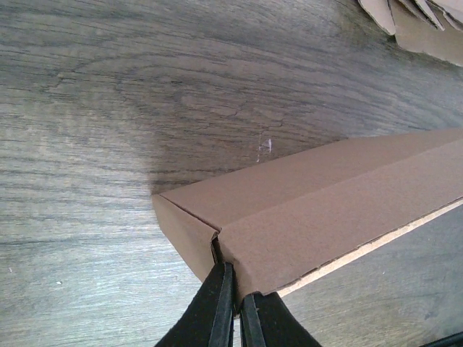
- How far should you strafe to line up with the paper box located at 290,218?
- 0.020 m to the right
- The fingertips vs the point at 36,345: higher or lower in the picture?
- higher
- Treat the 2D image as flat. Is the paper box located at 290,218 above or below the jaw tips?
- above
